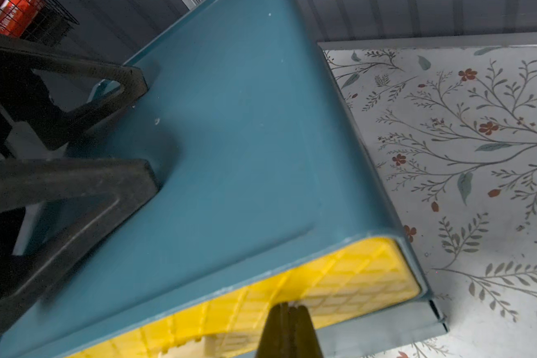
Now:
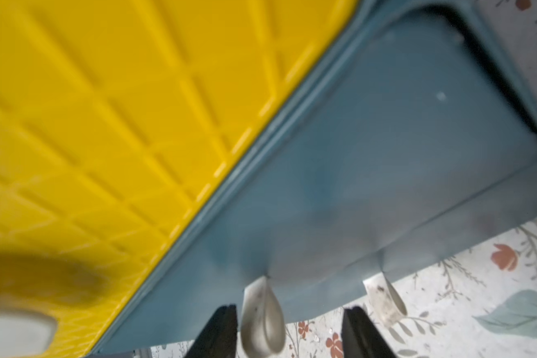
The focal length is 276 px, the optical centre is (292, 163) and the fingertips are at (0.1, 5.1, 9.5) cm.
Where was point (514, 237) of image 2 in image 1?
[410, 349]
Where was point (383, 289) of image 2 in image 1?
out of view
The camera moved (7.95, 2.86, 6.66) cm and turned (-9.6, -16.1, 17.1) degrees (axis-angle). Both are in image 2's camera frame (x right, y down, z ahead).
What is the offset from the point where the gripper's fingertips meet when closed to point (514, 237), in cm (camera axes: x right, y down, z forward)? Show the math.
Match in image 1: (410, 349)
Lens distortion: small, but non-square pixels can throw off triangulation
Estimated depth ≈ 13.5 cm
Right of the camera ≈ 10.9 cm
Down from the camera ≈ 3.4 cm
Offset = (right, down, depth) - fingertips = (10.9, 3.4, 13.5) - (0.1, 5.1, 9.5) = (10.8, -1.7, 4.0) cm
Between the fingers? no
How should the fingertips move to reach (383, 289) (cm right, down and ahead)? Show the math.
Match in image 1: out of view, so can't triangulate
Estimated depth ≈ 13.6 cm
Right of the camera ≈ 4.5 cm
Down from the camera ≈ 5.8 cm
Offset = (right, down, depth) - fingertips = (4.5, 5.8, 13.6) - (0.1, 5.1, 9.5) = (4.4, 0.7, 4.1) cm
Between the fingers? no
